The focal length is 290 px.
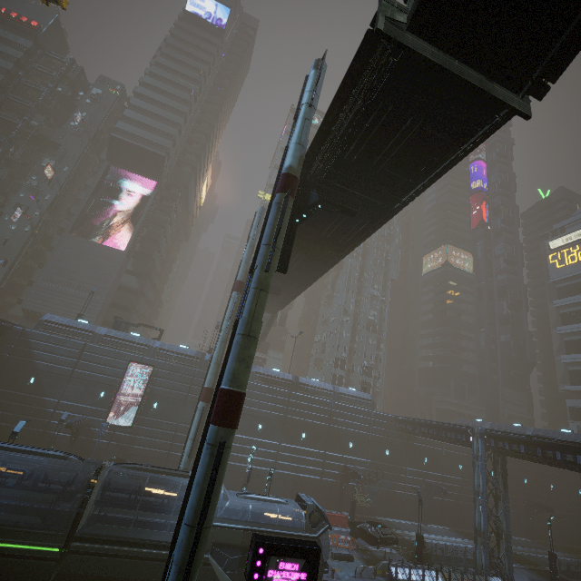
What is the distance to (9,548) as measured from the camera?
533 inches

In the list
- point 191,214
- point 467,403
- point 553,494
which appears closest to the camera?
point 553,494

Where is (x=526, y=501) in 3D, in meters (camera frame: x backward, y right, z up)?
(-42.41, 34.52, -30.81)

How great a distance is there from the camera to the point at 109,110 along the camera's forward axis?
54844 millimetres

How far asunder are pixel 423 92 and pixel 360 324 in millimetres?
54606

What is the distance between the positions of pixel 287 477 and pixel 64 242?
46.0 meters

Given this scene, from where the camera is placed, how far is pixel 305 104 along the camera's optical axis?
1419cm

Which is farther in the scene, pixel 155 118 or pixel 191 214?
pixel 191 214

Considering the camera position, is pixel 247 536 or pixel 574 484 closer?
pixel 247 536

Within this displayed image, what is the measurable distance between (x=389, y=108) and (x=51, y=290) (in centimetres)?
4980

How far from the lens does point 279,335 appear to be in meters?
63.5

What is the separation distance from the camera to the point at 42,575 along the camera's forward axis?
1370 cm

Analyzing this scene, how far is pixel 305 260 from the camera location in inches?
848

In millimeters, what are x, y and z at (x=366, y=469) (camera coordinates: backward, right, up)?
(-37219, 9712, -22971)

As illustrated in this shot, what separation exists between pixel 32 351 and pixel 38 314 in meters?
14.0

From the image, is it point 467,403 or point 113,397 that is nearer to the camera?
point 113,397

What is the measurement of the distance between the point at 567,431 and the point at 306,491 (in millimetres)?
32207

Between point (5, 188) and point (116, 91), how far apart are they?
27.2m

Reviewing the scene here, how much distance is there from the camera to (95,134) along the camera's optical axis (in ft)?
175

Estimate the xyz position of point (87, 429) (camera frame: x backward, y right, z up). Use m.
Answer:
(-29.58, -20.66, -14.19)

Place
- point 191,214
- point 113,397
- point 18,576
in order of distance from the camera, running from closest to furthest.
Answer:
point 18,576 → point 113,397 → point 191,214

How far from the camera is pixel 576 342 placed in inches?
2269

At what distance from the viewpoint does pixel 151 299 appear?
181 feet
